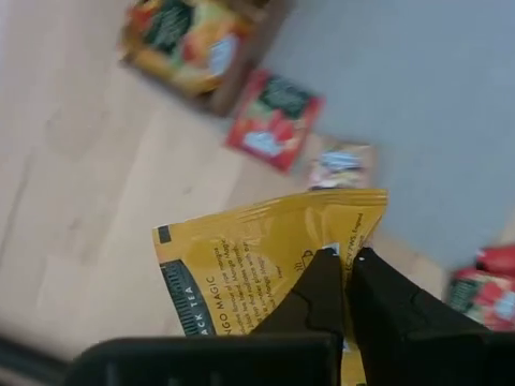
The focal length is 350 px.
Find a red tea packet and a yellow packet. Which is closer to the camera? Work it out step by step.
Red tea packet: pixel (279, 107), depth ≈ 31.4 cm
Yellow packet: pixel (234, 255), depth ≈ 10.7 cm
Comparison: 10.7 < 31.4
Closer to the camera: yellow packet
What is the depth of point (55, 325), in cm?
36.1
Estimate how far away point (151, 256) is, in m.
0.346
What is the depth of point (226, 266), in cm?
10.8
